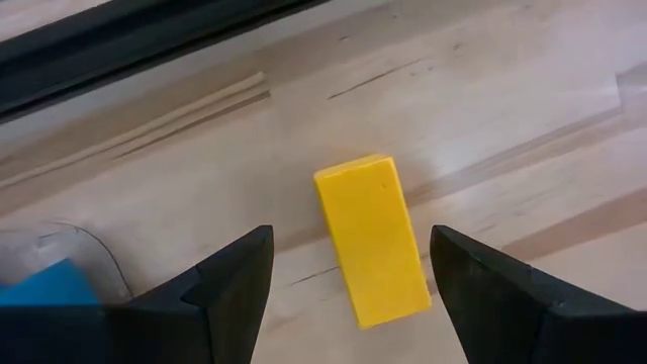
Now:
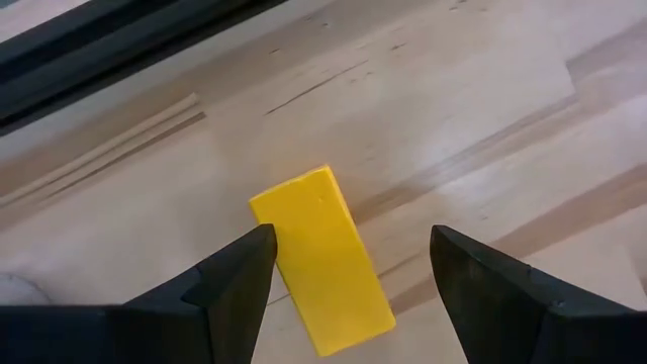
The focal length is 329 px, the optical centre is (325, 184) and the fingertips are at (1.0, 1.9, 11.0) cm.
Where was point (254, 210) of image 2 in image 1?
[318, 188]
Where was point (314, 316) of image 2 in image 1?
[359, 290]
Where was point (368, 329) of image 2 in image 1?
[405, 307]
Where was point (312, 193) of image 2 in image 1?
[376, 180]
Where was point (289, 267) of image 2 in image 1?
[342, 243]
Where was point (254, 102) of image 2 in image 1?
[318, 86]
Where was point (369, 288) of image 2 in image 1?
[410, 270]
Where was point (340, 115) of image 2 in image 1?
[398, 106]
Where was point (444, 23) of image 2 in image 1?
[508, 27]
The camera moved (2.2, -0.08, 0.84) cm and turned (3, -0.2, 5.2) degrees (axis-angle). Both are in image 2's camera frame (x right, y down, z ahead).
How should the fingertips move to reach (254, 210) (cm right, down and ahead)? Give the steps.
In image 1: (318, 188)
Lens distortion: small
Without the rotation = (318, 188) rotated by (-3, 0.2, -5.2) degrees = (320, 206)
Disparity in x = 320 - 254 = 66 px
Pixels from centre = 320 - 325 = -5 px
Depth = (focal length * move right - pixels from centre * move ahead) / disparity = (329 * 2.2 - (-5) * 0.84) / 66 = (723.8 - (-4.2)) / 66 = 728 / 66 = 11.0 cm
Right of the camera = (x - centre x) * depth / focal length = (254 - 325) * 11.0 / 329 = -2.4 cm
Down from the camera = (y - centre y) * depth / focal length = (210 - 184) * 11.0 / 329 = 0.9 cm
Offset = (right, down, depth) - fingertips = (-2.4, 0.9, 11.0) - (1.0, 1.9, 11.0) = (-3.4, -1.0, 0.0) cm
Between the fingers? maybe
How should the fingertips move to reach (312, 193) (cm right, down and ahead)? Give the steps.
In image 1: (376, 180)
Lens distortion: small
Without the rotation = (376, 180) rotated by (-3, 0.2, -5.2) degrees = (377, 193)
Disparity in x = 377 - 312 = 65 px
Pixels from centre = 377 - 325 = 52 px
Depth = (focal length * move right - pixels from centre * move ahead) / disparity = (329 * 2.2 - 52 * 0.84) / 65 = (723.8 - 43.68) / 65 = 680.12 / 65 = 10.5 cm
Right of the camera = (x - centre x) * depth / focal length = (312 - 325) * 10.5 / 329 = -0.4 cm
Down from the camera = (y - centre y) * depth / focal length = (193 - 184) * 10.5 / 329 = 0.3 cm
Offset = (right, down, depth) - fingertips = (-0.4, 0.3, 10.5) - (1.0, 1.9, 11.0) = (-1.4, -1.6, -0.5) cm
Between the fingers? maybe
